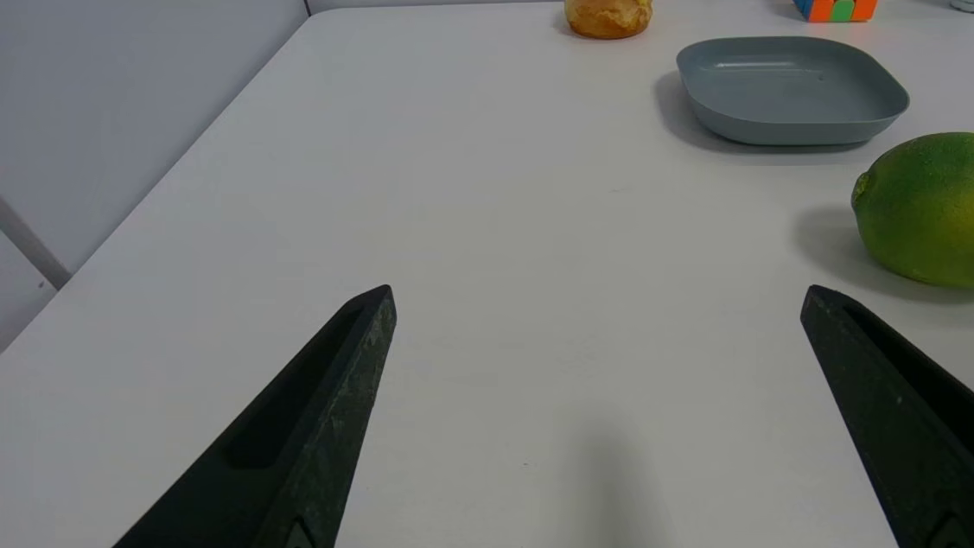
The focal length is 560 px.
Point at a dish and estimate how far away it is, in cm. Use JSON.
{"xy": [788, 90], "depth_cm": 38.6}
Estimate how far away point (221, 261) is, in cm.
27.8
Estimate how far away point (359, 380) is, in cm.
10.1
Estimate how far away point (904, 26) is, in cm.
47.8
